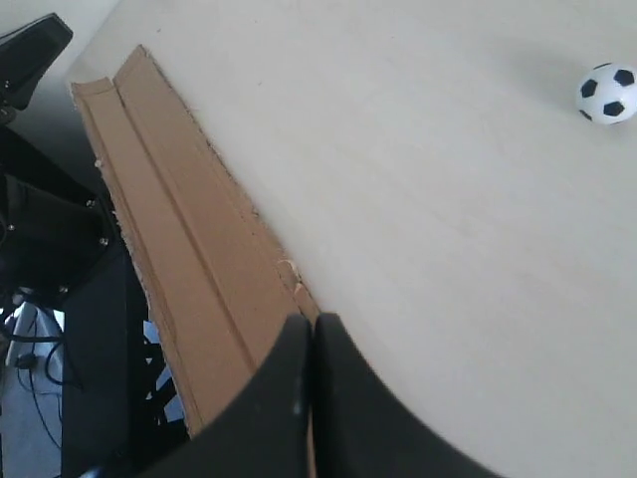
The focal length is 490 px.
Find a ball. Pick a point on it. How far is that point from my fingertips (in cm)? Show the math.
Where the fingertips would meet: at (314, 349), depth ≈ 12.0 cm
Ball: at (606, 95), depth ≈ 28.3 cm
Forward = object depth − fingertip depth = 28.3 − 12.0 = 16.3 cm
Right of the fingertips ≈ 16.6 cm
Down from the fingertips ≈ -10.3 cm
Straight-line distance = √(forward² + right² + down²) = √(16.3² + 16.6² + (-10.3)²) = 25.4 cm
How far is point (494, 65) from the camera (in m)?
0.38
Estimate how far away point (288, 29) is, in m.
0.55
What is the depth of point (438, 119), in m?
0.38
